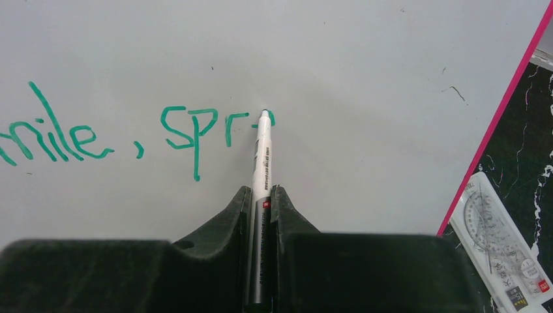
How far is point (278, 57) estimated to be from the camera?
17.0 centimetres

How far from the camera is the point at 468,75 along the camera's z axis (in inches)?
7.60

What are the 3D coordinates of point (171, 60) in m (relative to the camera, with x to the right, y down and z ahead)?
(-0.061, -0.058, 0.164)

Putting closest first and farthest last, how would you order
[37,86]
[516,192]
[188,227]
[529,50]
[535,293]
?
[37,86] → [529,50] → [188,227] → [535,293] → [516,192]

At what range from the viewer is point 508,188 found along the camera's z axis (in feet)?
1.284

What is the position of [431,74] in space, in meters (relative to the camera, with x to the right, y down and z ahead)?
(0.104, -0.058, 0.189)

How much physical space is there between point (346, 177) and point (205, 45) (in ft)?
0.475

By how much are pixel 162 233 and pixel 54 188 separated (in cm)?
8.7

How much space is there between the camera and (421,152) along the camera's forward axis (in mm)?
226

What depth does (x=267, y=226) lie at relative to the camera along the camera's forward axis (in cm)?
11.6

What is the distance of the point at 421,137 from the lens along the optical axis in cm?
21.8

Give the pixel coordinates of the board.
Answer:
(359, 98)

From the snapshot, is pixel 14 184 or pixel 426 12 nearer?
pixel 426 12

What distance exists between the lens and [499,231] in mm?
370

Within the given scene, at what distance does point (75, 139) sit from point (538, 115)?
0.587m

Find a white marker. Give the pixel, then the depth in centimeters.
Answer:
[263,177], 14.4 centimeters

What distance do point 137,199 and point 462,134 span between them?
260 mm

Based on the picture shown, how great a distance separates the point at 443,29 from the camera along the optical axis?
6.80 inches

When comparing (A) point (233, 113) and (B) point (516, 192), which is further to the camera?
(B) point (516, 192)
